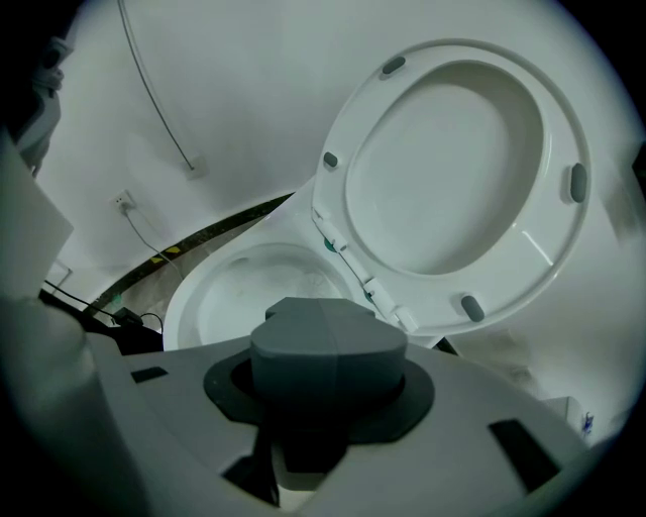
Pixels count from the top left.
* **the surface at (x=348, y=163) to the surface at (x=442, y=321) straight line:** 29.4 cm
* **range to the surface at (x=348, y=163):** 23.8 cm
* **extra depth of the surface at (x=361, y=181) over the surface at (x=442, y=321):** 5.7 cm
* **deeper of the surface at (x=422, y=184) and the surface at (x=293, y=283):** The surface at (x=293, y=283)
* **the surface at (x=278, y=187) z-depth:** 81.3 cm
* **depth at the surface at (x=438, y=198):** 17.5 cm
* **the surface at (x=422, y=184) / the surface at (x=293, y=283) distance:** 37.0 cm
